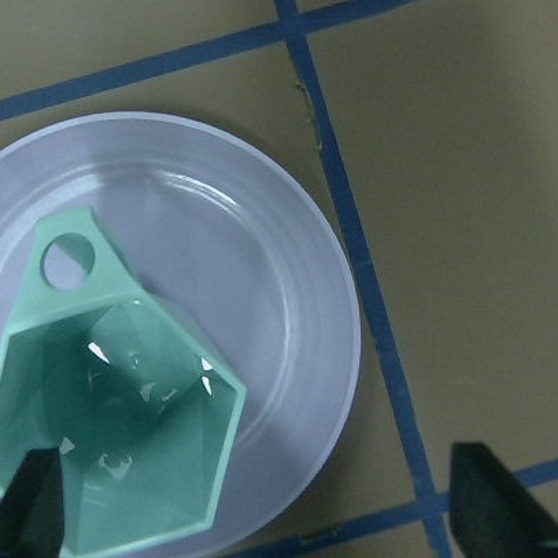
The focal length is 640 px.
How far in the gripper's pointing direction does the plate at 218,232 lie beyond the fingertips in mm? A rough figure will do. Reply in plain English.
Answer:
Only counting the approach direction, the plate at 218,232 is forward of the fingertip plane by 139 mm.
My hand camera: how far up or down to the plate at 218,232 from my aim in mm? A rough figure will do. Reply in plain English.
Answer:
In tool coordinates, the vertical delta from the gripper's pointing axis to the plate at 218,232 is 42 mm up.
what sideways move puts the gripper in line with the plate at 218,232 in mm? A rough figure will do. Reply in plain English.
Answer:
To be in line with the plate at 218,232, the fingertips should slide 6 mm left.
